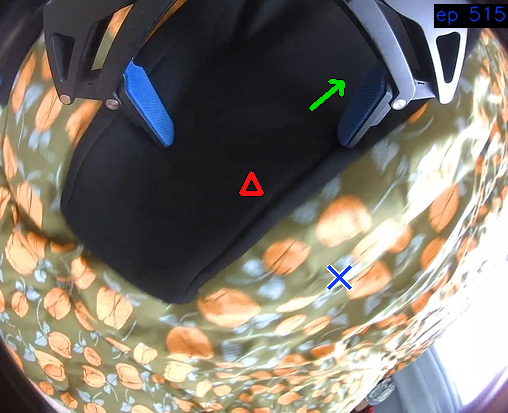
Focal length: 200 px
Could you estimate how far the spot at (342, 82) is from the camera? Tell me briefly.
The distance between the lens and the spot at (342, 82) is 8.3 cm.

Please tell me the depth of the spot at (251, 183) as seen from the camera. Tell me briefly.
The distance from the camera to the spot at (251, 183) is 9.6 cm.

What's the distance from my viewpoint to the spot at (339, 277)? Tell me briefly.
From the lens, the spot at (339, 277) is about 11.2 cm away.

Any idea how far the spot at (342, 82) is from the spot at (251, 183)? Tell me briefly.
The spot at (342, 82) and the spot at (251, 183) are 7.3 cm apart.

